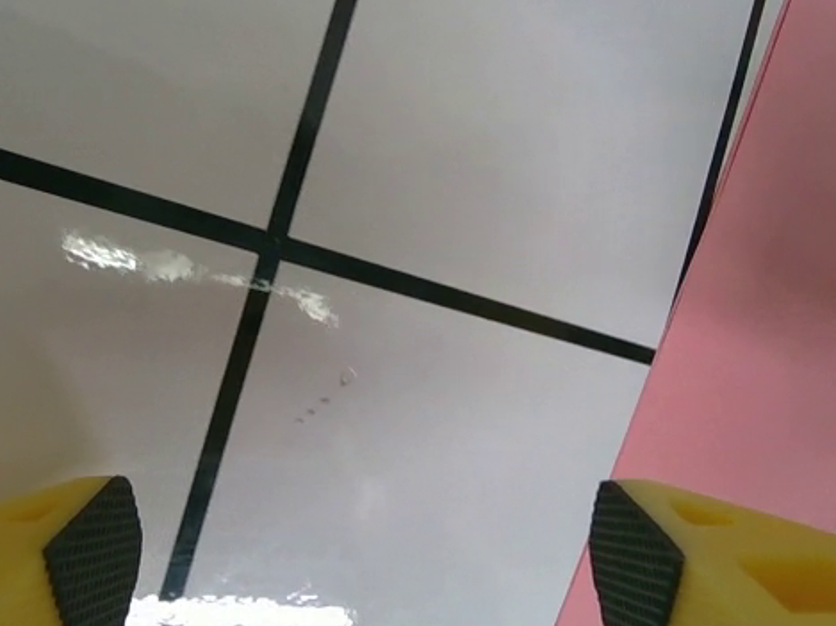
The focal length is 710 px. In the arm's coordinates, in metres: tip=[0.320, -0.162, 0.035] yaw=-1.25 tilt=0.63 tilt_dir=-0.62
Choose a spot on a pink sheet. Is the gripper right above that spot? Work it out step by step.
Pink sheet: pixel (763, 387)
Where the gripper would land: (280, 444)
Gap right in the picture ≈ 0.134 m
Gap up in the picture ≈ -0.010 m, ignoring height (the point only appears above the landing spot because of the viewpoint)
Picture right, in the arm's axes = (cos(yaw), sin(yaw)) = (cos(-1.25), sin(-1.25)) = (0.315, -0.949)
Picture up, in the arm's axes = (-sin(yaw), cos(yaw)) = (0.949, 0.315)
Move = gap right × picture right + gap up × picture up = 0.134 × (0.315, -0.949) + (-0.010) × (0.949, 0.315) = (0.033, -0.130) m
New position = tip + move = (0.320, -0.162) + (0.033, -0.130) = (0.353, -0.292) m
Distance to move = √(0.033² + (-0.130)²) = 0.134 m
Lined up (within 0.02 m)? 0.134 ≥ 0.02, so no
